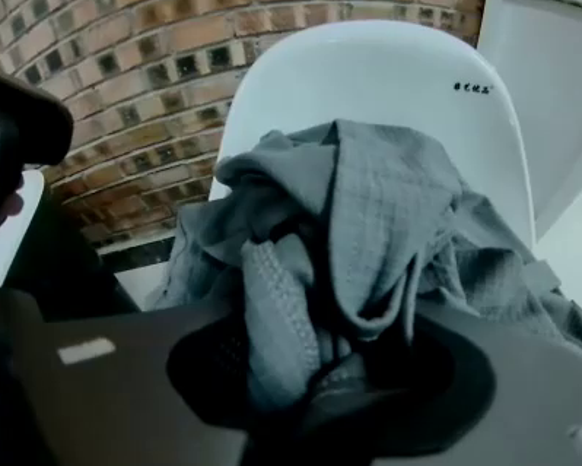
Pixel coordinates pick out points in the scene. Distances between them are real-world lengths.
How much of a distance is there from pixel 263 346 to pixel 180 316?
0.030m

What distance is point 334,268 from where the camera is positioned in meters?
0.080

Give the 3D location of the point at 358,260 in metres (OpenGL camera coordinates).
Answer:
(0.025, -0.011, -0.081)

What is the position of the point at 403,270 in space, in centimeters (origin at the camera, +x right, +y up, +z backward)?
(4.2, -1.6, -7.9)

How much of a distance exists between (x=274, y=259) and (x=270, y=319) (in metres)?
0.022

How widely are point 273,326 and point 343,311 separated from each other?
0.082ft

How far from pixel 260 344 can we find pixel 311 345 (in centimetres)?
1.8

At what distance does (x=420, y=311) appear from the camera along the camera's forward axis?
7.6 cm

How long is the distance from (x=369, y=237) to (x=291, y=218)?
0.035 metres

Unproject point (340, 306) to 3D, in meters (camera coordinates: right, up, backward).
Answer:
(0.017, -0.027, -0.080)

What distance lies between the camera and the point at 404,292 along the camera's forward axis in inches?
3.08

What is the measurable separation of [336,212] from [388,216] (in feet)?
0.072

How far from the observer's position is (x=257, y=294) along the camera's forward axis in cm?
8.3

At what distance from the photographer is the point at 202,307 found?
8.4 cm

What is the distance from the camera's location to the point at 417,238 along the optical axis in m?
0.079

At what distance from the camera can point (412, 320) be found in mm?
74

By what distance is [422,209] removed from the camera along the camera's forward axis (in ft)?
0.269

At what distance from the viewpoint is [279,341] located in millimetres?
80
